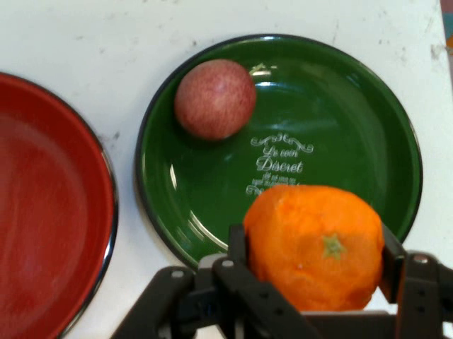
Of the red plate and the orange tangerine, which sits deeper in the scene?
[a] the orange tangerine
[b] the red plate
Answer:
[b] the red plate
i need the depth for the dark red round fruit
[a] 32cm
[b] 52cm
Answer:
[a] 32cm
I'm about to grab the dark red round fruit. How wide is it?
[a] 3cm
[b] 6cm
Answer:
[b] 6cm
